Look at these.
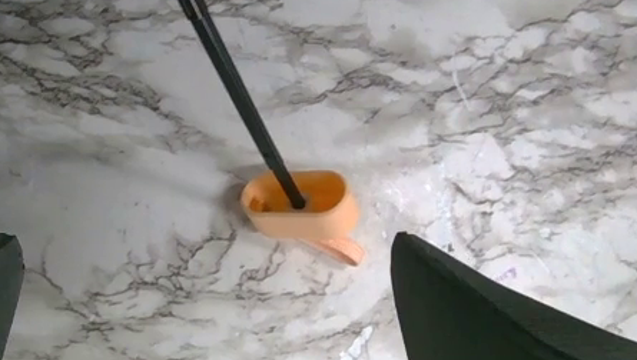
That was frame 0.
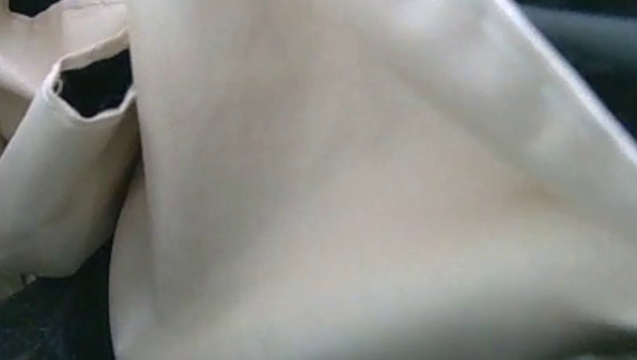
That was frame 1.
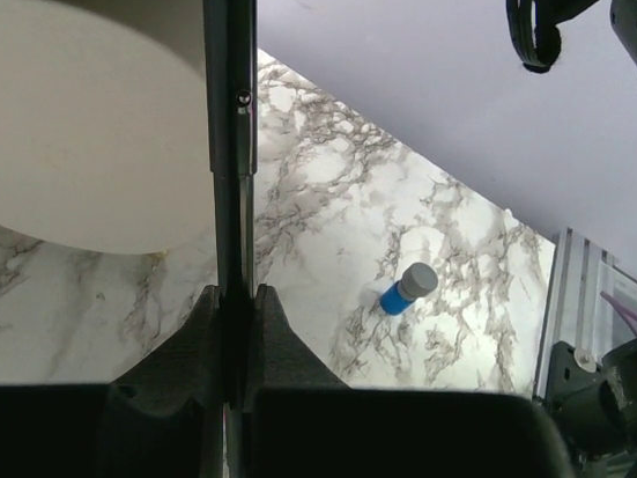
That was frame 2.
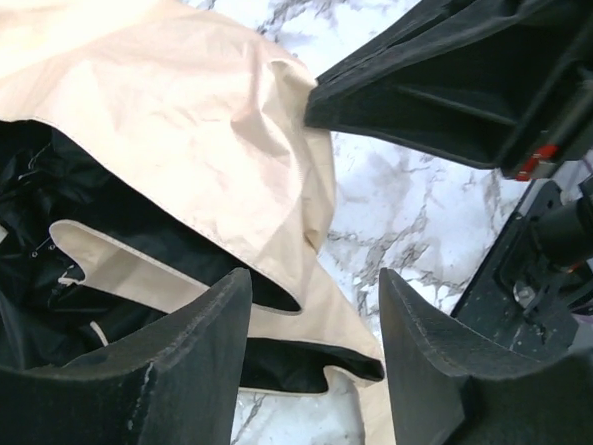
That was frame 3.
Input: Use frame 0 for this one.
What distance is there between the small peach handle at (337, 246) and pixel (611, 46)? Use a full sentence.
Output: The Euclidean distance from the small peach handle at (337, 246) to pixel (611, 46) measures 0.230 m.
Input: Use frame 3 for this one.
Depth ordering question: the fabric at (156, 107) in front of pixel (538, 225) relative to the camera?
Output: Yes
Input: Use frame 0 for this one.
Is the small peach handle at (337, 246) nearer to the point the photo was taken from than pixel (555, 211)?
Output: Yes
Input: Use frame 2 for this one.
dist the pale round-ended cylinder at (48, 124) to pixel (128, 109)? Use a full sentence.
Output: The Euclidean distance from the pale round-ended cylinder at (48, 124) to pixel (128, 109) measures 0.057 m.
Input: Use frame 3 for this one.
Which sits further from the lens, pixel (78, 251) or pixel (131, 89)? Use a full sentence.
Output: Of pixel (131, 89) and pixel (78, 251), the one farther from the camera is pixel (78, 251).
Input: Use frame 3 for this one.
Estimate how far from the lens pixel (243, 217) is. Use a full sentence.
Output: Pixel (243, 217) sits 0.151 m from the camera.
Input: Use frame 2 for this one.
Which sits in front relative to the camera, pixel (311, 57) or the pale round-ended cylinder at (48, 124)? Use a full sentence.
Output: Between pixel (311, 57) and the pale round-ended cylinder at (48, 124), the one closer to the camera is the pale round-ended cylinder at (48, 124).
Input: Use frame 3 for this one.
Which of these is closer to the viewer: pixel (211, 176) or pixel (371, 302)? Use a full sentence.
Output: Of pixel (211, 176) and pixel (371, 302), the shallower in depth is pixel (211, 176).
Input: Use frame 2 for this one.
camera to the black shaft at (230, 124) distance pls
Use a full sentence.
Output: The depth of the black shaft at (230, 124) is 0.091 m.
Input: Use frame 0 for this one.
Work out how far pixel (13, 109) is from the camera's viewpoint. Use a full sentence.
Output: Relative to the camera, pixel (13, 109) sits at a depth of 0.290 m.
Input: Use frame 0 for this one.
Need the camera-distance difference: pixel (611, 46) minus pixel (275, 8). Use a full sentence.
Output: Taking pixel (275, 8) as the reference, pixel (611, 46) is farther away by 0.069 m.
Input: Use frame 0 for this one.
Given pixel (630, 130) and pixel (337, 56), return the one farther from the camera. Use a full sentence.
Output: Of pixel (630, 130) and pixel (337, 56), the one farther from the camera is pixel (630, 130).
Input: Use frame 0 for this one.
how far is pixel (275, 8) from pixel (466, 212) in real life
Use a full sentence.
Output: The estimated distance from pixel (275, 8) to pixel (466, 212) is 0.156 m.
